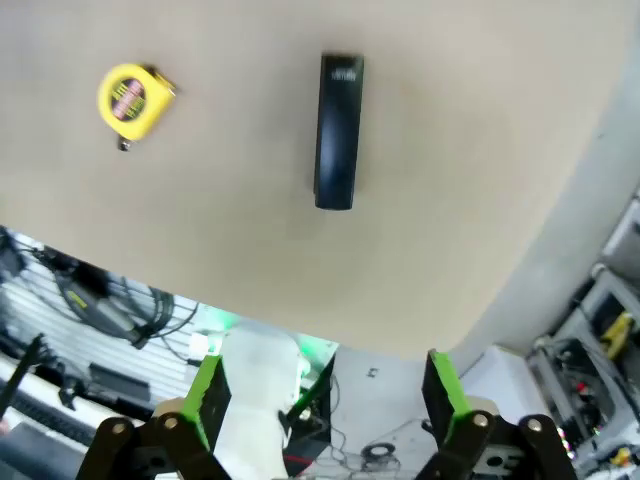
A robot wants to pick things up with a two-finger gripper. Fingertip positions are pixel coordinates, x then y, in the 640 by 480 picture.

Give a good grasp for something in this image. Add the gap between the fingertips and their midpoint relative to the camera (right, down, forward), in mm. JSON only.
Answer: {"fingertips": [[304, 123], [369, 128]], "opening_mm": 51, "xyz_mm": [13, -96, 267]}

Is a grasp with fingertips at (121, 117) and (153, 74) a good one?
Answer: No

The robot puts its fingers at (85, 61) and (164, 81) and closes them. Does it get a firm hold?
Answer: No

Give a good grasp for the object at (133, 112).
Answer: [[110, 64], [163, 135]]

